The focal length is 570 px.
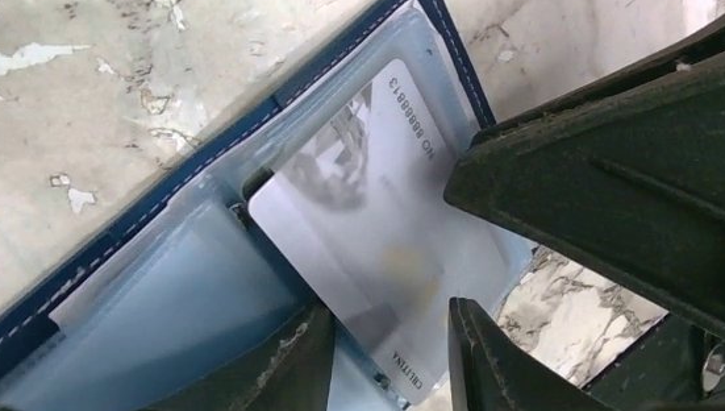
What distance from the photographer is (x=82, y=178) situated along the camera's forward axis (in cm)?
11.8

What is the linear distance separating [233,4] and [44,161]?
0.163 ft

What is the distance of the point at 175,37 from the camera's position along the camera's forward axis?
12.3 cm

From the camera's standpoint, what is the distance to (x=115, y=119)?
0.120 metres

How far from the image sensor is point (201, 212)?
13.1 centimetres

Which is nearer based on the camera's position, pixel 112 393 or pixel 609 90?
pixel 112 393

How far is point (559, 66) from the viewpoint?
0.193m

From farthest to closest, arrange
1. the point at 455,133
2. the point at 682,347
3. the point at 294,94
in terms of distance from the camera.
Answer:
the point at 682,347, the point at 455,133, the point at 294,94

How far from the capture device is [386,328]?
0.159 m

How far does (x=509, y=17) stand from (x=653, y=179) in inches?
3.09

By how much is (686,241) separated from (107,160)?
0.125 m

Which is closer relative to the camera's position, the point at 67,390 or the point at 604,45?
the point at 67,390

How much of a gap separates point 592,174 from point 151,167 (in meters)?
0.097

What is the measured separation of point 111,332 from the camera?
123mm

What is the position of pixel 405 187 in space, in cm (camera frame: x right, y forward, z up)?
(1.2, 15.7, 0.5)

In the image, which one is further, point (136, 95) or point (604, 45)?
point (604, 45)

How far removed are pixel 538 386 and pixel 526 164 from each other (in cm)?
6.3

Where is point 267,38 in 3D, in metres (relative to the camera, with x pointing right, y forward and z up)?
(-0.021, 0.134, 0.037)

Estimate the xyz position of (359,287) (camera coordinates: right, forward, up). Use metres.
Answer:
(0.000, 0.152, -0.022)

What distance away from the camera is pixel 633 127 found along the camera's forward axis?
0.396 ft

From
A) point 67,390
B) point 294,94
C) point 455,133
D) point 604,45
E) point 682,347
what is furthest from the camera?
point 682,347

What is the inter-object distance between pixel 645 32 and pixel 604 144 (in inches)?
4.86

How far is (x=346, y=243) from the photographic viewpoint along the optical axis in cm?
14.8
